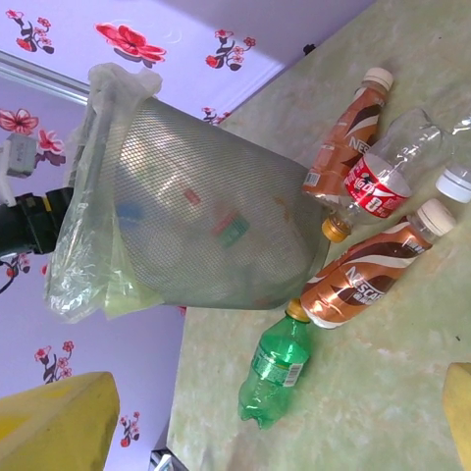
Would pushing the white cap seen at (437, 218) away from the green bottle seen at (284, 348) send it rightward in this image?

yes

If the camera image were flipped horizontally, on which side of the white cap seen at (437, 218) would the green bottle seen at (284, 348) appear, left or right?

right

